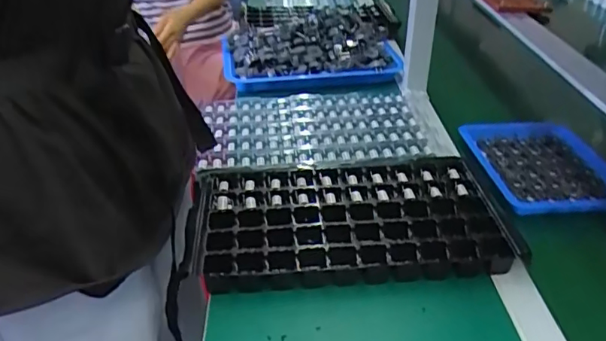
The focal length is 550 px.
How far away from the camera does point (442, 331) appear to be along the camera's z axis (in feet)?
1.688

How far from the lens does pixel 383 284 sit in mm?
569

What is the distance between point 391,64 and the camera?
3.296ft

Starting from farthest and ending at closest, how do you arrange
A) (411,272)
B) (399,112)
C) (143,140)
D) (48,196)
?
(399,112) > (411,272) > (143,140) > (48,196)

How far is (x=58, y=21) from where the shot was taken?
1.446ft

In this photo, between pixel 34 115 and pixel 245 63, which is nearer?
pixel 34 115

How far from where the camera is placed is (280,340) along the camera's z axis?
1.678ft

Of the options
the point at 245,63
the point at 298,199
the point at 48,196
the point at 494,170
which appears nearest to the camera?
the point at 48,196

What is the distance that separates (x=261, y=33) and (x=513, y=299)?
0.670 m

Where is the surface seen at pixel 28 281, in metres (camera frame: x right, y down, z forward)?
(-0.204, 0.082, 0.408)

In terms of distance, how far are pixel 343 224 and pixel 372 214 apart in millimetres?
36

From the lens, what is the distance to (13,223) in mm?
398

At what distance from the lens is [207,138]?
2.383 ft

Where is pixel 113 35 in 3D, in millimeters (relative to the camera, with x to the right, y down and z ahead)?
(-167, -119, 485)

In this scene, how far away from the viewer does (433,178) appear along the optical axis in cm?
68.7

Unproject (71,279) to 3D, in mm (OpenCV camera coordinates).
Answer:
(-176, 83, 419)

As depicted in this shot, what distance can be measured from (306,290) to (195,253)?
0.125m

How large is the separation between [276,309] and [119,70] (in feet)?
0.882

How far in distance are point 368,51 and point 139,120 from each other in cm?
63.5

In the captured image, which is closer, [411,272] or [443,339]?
[443,339]

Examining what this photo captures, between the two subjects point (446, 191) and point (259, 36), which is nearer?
point (446, 191)

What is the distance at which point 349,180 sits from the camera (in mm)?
687

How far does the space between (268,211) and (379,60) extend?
442mm
